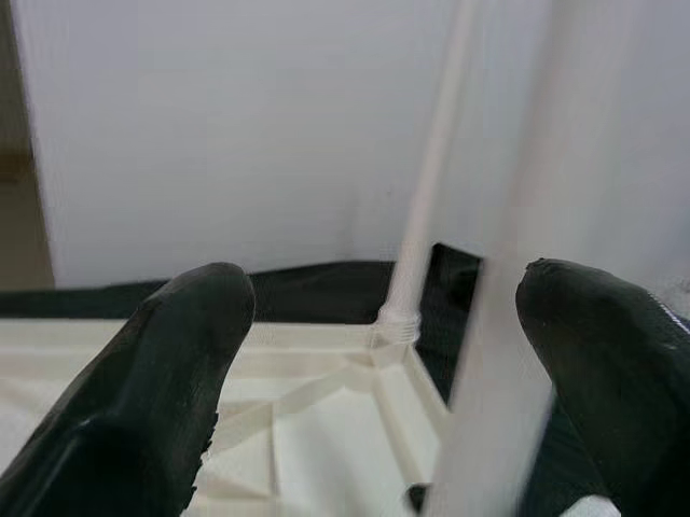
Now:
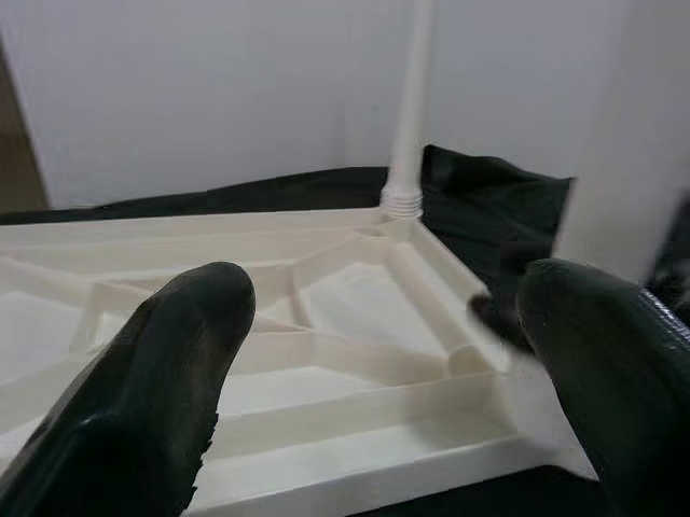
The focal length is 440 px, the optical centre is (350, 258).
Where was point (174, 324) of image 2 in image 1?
on the gripper
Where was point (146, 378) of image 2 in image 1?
on the gripper
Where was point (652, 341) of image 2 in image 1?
on the gripper
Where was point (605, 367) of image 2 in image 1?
on the gripper
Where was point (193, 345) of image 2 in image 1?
on the gripper
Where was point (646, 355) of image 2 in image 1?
on the gripper
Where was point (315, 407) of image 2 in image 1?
out of view
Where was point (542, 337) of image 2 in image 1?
on the gripper
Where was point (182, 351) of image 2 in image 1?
on the gripper
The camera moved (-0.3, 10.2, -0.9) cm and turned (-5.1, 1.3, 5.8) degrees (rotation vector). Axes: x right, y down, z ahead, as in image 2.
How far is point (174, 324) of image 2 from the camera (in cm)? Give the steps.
In image 1: it moves with the camera, so can't triangulate
Estimated depth ≈ 7.0 cm
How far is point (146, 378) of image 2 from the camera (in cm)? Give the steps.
In image 1: it moves with the camera, so can't triangulate
Estimated depth ≈ 6.1 cm
